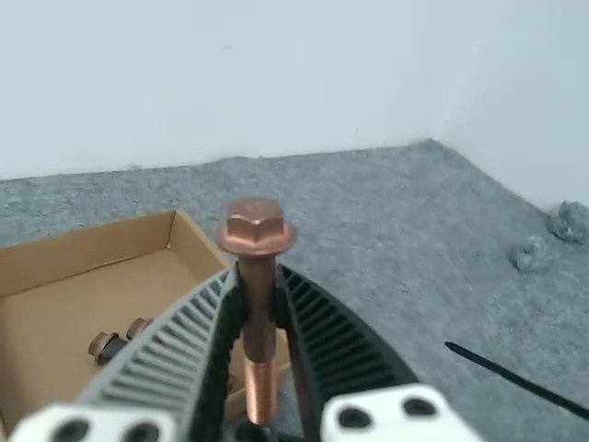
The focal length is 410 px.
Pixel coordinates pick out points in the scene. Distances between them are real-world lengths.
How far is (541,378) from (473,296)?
10.0 centimetres

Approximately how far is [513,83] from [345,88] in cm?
28.5

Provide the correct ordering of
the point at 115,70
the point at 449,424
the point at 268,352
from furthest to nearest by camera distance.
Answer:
the point at 115,70 > the point at 268,352 > the point at 449,424

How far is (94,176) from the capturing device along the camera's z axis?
0.475m

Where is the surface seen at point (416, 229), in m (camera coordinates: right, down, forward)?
(0.157, 0.007, 0.531)

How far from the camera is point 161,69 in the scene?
1.470 ft

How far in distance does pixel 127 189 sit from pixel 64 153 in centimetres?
7.3

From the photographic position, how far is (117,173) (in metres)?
0.489

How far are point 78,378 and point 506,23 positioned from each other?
73.4cm

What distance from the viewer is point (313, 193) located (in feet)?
1.798

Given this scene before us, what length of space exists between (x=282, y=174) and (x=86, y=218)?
0.251m

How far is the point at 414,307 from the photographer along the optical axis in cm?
42.2

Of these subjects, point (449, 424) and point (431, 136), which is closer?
point (449, 424)

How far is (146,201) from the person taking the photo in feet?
1.514

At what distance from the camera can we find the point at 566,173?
2.074ft

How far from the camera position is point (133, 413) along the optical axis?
74 mm

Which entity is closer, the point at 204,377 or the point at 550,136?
the point at 204,377

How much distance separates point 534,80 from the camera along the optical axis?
25.05 inches

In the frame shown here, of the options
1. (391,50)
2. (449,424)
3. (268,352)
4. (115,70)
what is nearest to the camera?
(449,424)

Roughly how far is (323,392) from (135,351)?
0.042m

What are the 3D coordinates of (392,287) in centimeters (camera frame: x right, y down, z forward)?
(10.4, 6.7, 43.7)

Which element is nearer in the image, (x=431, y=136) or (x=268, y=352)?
(x=268, y=352)

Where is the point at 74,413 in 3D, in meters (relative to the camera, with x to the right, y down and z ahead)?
(-0.039, 0.033, 0.073)
